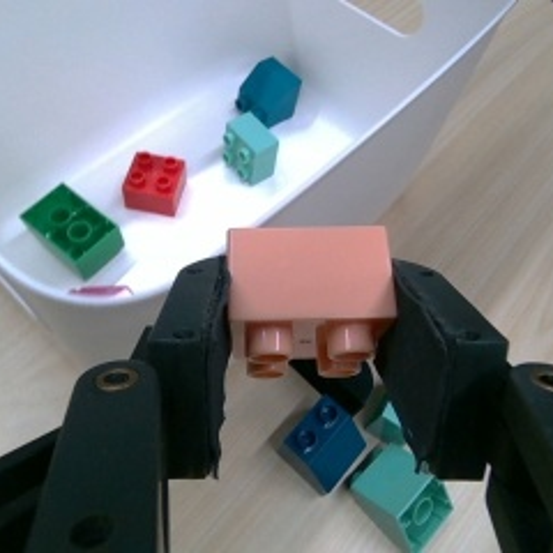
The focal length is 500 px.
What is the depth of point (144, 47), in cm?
30.8
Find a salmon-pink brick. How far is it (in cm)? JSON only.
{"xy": [307, 286], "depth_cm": 8.4}
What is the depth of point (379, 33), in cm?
29.9
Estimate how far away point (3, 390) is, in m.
0.259
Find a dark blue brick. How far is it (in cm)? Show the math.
Location: (323, 441)
Opposite edges: (299, 471), (351, 419)
Span in the image = √((351 − 299)² + (471 − 419)²) = 74 px
Physical span ≈ 3.4 cm
Distance = focal length × physical span ÷ span in the image = 500 × 3.4 ÷ 74 = 23.0 cm
